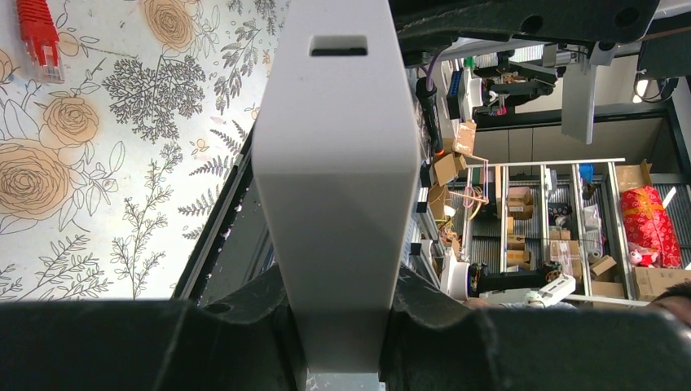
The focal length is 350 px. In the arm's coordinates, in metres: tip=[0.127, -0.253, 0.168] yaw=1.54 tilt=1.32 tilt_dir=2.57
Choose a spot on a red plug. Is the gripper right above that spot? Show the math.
Red plug: at (39, 34)
Spot straight below the gripper: (118, 240)
Offset right in the picture ≈ -0.050 m
Offset up in the picture ≈ 0.109 m
Picture right, in the arm's axes = (cos(yaw), sin(yaw)) = (cos(1.54), sin(1.54)) = (0.031, 1.000)
Picture up, in the arm's axes = (-sin(yaw), cos(yaw)) = (-1.000, 0.031)
Move = offset right · picture right + offset up · picture up = -0.050 · (0.031, 1.000) + 0.109 · (-1.000, 0.031) = (-0.111, -0.047) m
Goal = tip + move = (0.127, -0.253) + (-0.111, -0.047) = (0.016, -0.300) m
Length of the move = √((-0.111)² + (-0.047)²) = 0.121 m
Lined up (within 0.02 m)? 0.121 ≥ 0.02, so no
